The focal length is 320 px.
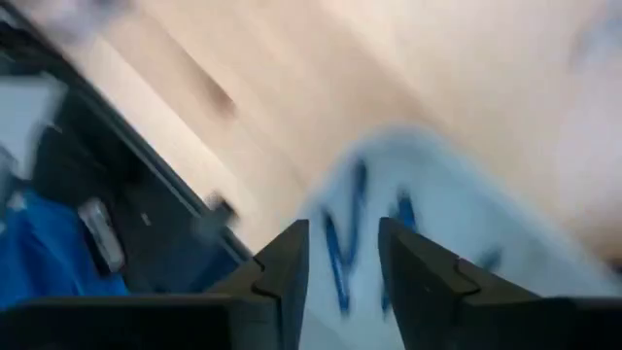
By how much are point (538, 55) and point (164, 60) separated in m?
0.269

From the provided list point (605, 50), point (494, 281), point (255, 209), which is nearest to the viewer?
point (494, 281)

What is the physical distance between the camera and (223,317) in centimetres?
3.4

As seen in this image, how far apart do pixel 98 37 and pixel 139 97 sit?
65mm

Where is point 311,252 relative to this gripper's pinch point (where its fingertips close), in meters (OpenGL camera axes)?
(-0.011, -0.045, -0.155)

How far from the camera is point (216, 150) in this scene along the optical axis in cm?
27.0

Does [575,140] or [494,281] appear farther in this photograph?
[575,140]

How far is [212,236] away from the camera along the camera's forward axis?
0.943 feet

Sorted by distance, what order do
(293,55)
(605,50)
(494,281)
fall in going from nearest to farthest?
(494,281)
(605,50)
(293,55)

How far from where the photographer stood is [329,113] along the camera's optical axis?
0.227 metres

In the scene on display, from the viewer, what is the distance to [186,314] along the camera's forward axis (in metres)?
0.034

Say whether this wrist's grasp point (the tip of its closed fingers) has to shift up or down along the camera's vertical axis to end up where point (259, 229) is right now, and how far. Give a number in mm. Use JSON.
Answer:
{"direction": "down", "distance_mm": 29}

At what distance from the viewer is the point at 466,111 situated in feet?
0.646

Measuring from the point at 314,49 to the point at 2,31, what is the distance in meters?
0.286

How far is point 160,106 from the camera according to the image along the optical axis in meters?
0.277

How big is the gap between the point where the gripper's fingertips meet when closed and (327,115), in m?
0.135

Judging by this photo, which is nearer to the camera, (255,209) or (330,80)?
(330,80)

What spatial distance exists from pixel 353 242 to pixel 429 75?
13.4 cm

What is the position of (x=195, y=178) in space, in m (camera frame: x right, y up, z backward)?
(-0.106, -0.002, -0.285)

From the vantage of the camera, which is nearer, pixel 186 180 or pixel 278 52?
pixel 278 52

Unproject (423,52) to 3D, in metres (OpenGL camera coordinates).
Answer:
(0.070, 0.078, -0.196)

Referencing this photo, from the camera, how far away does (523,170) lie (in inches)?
7.67

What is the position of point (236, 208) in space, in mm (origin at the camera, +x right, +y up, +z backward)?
(-68, -29, -279)

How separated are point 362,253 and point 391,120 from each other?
10.6 centimetres

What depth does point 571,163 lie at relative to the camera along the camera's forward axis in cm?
18.5

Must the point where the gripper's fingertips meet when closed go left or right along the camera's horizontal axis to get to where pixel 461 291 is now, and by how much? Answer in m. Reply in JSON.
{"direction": "right", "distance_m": 0.018}
